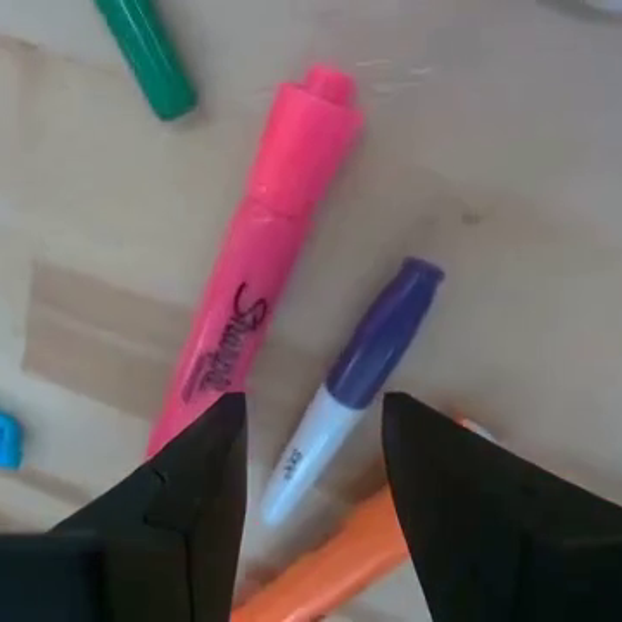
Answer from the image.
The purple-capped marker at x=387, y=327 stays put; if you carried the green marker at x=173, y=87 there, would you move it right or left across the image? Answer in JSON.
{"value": "right"}

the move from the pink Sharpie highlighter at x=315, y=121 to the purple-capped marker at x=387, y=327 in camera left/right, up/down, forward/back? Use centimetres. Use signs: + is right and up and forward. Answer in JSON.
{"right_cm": 1.7, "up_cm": -3.9, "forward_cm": 1.6}

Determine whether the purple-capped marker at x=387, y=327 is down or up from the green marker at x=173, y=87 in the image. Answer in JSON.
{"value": "down"}

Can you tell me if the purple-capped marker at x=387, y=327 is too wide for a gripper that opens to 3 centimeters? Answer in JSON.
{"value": false}

